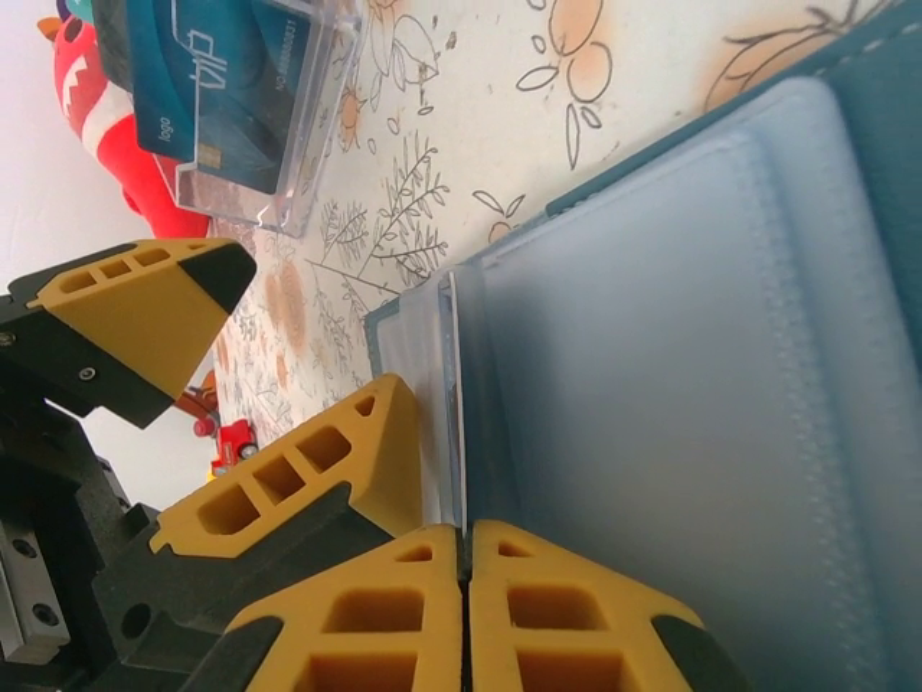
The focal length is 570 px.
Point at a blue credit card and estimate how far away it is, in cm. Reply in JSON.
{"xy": [241, 46], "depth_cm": 17.9}
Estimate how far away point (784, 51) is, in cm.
6.3
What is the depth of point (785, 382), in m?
0.063
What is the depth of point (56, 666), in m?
0.116
